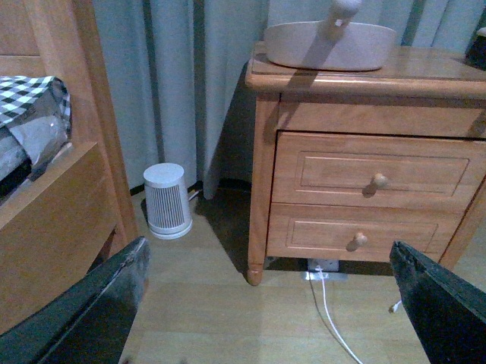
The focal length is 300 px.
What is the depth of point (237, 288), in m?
0.722
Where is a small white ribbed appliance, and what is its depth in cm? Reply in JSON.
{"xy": [168, 200], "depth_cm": 83.1}
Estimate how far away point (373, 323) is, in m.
0.644
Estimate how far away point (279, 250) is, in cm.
63.6
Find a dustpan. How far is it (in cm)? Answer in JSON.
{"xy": [328, 45], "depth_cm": 43.0}
